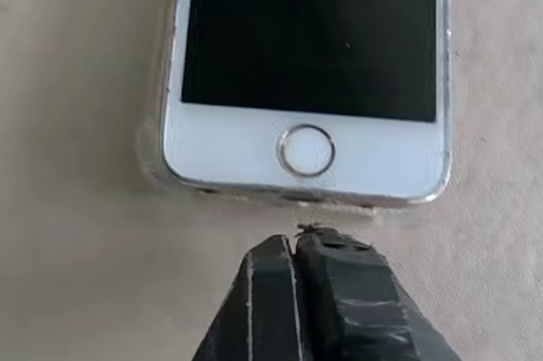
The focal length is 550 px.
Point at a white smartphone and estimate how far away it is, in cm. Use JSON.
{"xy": [307, 89], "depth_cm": 10.4}
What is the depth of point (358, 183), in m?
0.10
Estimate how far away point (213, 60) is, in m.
0.10
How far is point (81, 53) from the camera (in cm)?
11.3
